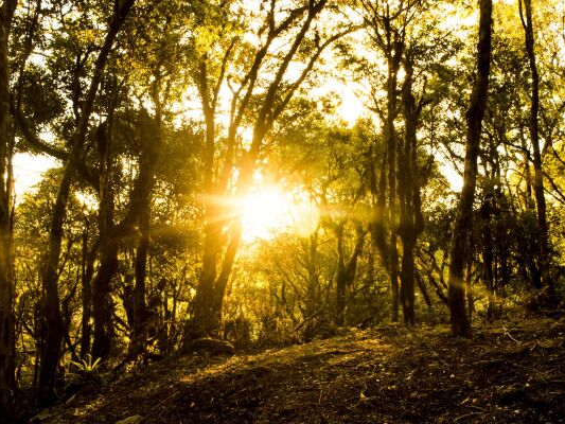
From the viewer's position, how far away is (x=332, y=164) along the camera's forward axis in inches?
1071

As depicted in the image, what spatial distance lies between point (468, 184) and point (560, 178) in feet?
49.9

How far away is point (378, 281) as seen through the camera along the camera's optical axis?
31.8 m

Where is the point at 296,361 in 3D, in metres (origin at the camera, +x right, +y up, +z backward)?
(0.23, -2.53, -7.26)

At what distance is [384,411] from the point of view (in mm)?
4632

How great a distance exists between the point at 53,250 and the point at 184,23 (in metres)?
6.54

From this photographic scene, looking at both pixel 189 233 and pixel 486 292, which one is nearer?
pixel 486 292

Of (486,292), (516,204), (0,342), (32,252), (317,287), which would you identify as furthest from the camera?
(317,287)

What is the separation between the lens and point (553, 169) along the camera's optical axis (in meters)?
18.5

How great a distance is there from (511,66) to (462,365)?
1642 centimetres

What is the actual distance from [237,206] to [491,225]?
1097 cm

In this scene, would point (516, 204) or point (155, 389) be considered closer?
point (155, 389)

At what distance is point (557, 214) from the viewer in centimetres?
2174

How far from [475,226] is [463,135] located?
22.1ft

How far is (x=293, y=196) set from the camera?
2987 cm

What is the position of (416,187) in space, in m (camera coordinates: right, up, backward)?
(4.80, 0.90, -15.41)

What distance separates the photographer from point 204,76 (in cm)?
1717

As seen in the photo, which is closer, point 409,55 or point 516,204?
point 409,55

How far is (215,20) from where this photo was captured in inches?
411

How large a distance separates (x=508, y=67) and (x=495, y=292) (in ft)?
31.1

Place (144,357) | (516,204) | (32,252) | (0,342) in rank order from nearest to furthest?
(0,342) → (144,357) → (32,252) → (516,204)

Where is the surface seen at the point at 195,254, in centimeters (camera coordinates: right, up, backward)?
(-427, -211, -2116)

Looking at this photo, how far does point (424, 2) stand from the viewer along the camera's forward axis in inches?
586
